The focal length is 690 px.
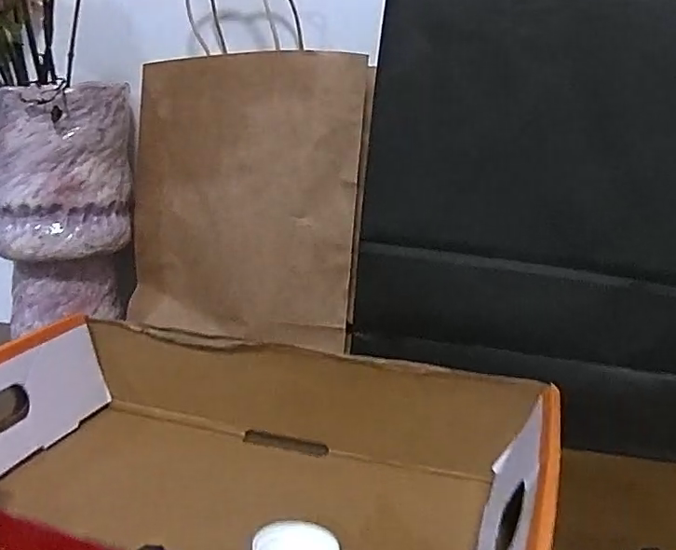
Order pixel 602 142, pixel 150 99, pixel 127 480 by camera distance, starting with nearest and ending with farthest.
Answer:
pixel 127 480 → pixel 602 142 → pixel 150 99

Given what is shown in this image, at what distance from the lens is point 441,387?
0.408 metres

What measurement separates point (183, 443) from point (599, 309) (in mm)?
294

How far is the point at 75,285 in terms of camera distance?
57.6cm

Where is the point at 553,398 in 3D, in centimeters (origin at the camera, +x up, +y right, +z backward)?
(-6.6, 11.9, -36.5)

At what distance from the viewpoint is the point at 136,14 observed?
61.6cm

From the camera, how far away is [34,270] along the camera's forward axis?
0.564 meters

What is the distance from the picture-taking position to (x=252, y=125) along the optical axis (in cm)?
54.3

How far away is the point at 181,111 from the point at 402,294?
25.2cm

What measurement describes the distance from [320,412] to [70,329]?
187 mm

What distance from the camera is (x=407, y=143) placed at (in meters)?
0.468

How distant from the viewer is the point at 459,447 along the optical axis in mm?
412

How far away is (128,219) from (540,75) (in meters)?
0.365

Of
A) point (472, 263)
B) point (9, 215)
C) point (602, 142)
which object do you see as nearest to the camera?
point (602, 142)

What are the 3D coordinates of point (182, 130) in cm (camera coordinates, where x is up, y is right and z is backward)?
(12.4, -13.2, -57.1)

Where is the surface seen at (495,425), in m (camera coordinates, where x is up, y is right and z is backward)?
(-0.090, 0.095, -0.402)

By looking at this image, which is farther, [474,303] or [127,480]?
[474,303]

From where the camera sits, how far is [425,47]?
0.455 metres

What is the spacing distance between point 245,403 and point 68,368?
12.8 centimetres

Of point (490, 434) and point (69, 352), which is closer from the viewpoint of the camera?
point (490, 434)

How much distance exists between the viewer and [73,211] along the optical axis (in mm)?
548

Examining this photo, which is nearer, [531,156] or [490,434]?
[490,434]

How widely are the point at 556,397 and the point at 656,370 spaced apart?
4.93 inches
